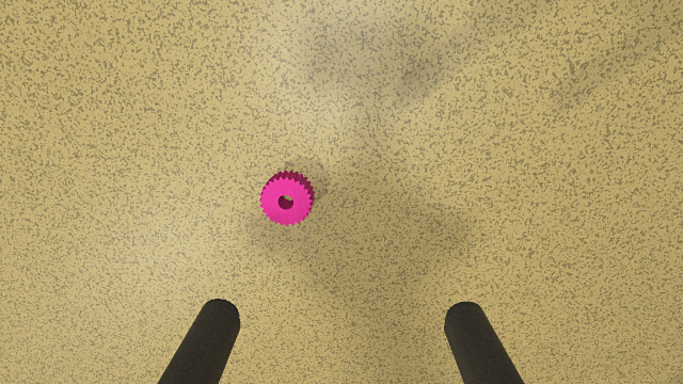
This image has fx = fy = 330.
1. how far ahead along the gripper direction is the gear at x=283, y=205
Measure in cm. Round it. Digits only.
10
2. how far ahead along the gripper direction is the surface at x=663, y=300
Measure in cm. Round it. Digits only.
11
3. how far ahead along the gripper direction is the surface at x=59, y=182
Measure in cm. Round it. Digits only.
12
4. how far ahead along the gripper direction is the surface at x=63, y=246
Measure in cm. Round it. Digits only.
12
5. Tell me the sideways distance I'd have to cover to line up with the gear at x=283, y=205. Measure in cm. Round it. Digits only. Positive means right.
-4
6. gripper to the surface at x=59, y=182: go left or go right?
left
